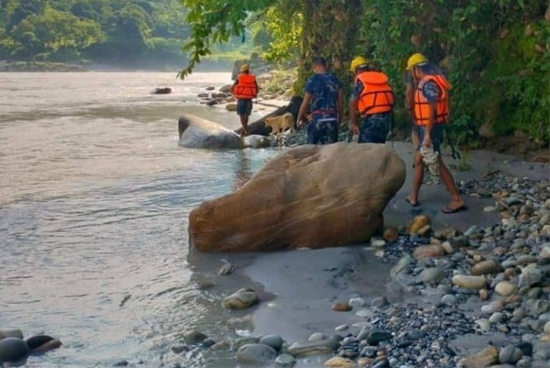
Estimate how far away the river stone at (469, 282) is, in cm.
666.4
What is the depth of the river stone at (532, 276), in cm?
630.1
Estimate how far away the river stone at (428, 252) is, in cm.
768.8
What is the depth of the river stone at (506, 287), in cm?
636.3
